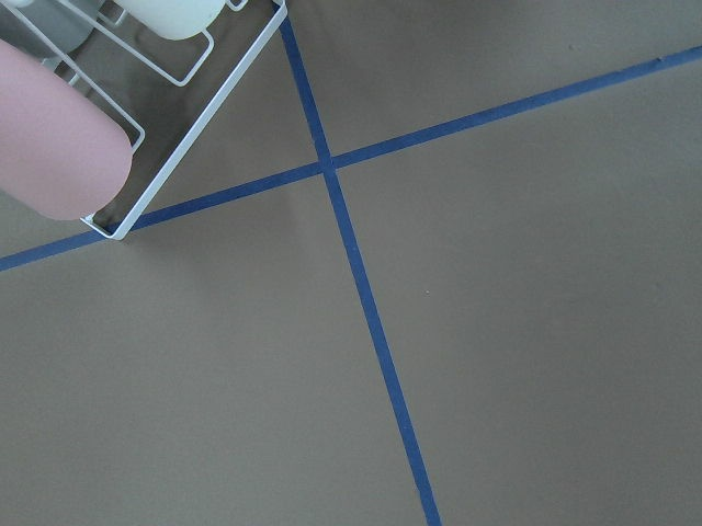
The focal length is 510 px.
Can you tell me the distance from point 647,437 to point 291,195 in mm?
343

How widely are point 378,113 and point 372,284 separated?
0.143 metres

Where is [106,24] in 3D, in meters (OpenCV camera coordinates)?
(-0.211, -0.208, 0.438)

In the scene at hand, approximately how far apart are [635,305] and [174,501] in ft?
1.320

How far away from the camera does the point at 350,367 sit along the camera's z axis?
1.357ft

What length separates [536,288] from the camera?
0.409 metres

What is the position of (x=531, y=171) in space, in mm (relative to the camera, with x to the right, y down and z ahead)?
(146, -77, 415)

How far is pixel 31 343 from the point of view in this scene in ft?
1.408

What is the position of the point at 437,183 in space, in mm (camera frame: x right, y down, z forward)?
(70, -68, 418)

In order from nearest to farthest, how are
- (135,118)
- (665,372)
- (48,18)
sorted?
(48,18), (665,372), (135,118)

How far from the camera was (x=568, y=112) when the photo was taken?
16.38 inches

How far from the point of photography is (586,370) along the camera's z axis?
403mm

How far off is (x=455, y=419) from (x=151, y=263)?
28.0 cm

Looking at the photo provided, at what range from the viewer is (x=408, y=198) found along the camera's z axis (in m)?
0.419

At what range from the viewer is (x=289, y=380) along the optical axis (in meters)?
0.416

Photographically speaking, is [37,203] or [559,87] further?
[559,87]

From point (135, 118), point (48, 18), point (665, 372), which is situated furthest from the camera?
point (135, 118)

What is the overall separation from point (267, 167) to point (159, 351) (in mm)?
177

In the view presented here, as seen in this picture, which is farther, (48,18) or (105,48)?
(105,48)

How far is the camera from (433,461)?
1.329ft

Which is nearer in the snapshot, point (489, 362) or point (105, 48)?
point (489, 362)

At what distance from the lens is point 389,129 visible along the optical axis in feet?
1.389

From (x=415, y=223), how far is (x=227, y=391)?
0.678ft
